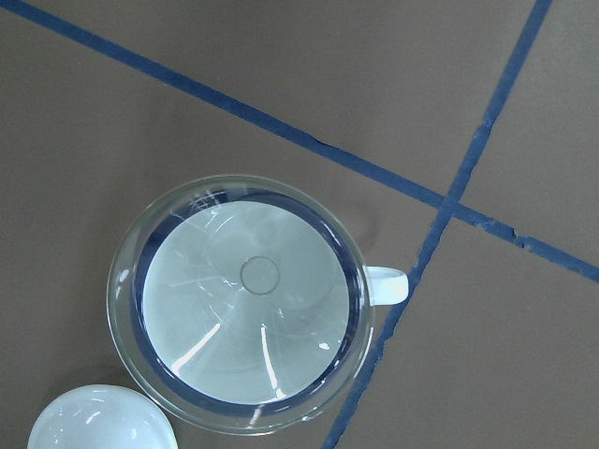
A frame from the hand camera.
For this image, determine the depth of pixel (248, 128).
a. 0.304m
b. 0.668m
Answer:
a
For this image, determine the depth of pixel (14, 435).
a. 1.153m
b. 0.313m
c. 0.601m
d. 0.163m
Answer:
b
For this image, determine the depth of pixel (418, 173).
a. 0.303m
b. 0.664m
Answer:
a
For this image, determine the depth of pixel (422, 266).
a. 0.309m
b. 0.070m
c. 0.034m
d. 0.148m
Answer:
a
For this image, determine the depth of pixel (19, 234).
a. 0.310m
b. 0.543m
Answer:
a
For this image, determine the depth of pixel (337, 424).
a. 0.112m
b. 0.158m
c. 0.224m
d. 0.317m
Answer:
d
